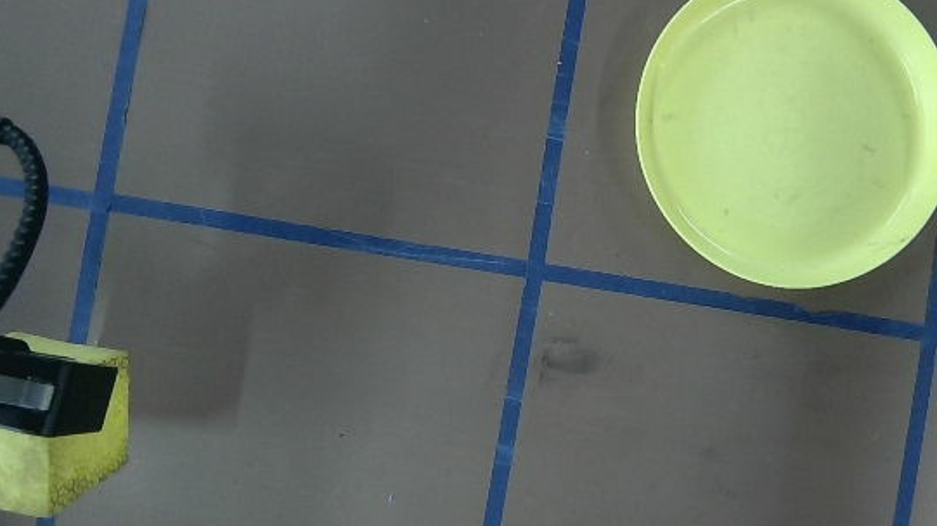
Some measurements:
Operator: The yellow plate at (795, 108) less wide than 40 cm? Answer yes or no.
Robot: Yes
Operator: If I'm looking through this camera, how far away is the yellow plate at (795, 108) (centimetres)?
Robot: About 46.5 cm.
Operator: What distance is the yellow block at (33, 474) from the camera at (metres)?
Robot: Approximately 0.312 m.
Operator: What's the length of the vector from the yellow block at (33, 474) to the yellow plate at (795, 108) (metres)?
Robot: I get 0.417 m.
